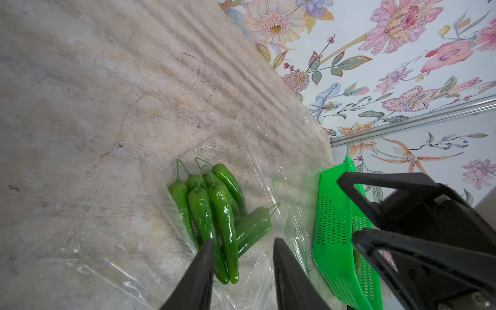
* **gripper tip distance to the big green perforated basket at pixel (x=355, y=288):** 0.40 m
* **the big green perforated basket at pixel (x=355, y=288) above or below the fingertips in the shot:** below
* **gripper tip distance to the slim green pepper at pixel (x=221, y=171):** 0.13 m
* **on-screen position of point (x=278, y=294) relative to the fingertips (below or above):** below
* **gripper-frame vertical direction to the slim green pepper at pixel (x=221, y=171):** down
